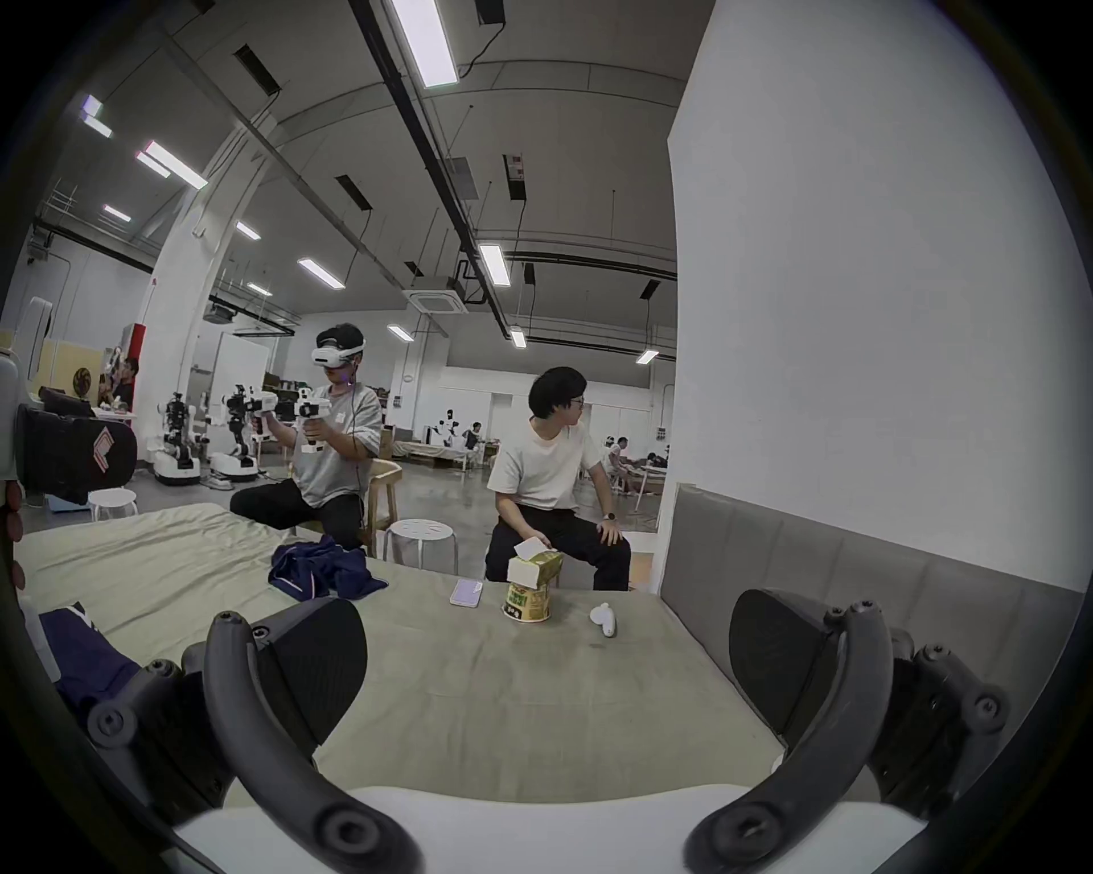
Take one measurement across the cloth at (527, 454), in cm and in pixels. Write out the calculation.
Physical size ≈ 37.1 cm
Edge pixels: (501, 444), (577, 473)
Apparent size = √((577 - 501)² + (473 - 444)²) = 81 px
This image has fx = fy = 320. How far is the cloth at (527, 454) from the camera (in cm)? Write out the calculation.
Depth = focal length · physical size / apparent size = 320 · 37.1 / 81 = 146.6 cm
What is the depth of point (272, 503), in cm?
105.9
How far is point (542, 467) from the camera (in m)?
1.418
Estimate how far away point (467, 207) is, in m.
5.266
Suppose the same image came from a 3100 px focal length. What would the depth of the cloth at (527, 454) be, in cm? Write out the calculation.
Depth = focal length · physical size / apparent size = 3100 · 37.1 / 81 = 1419.9 cm
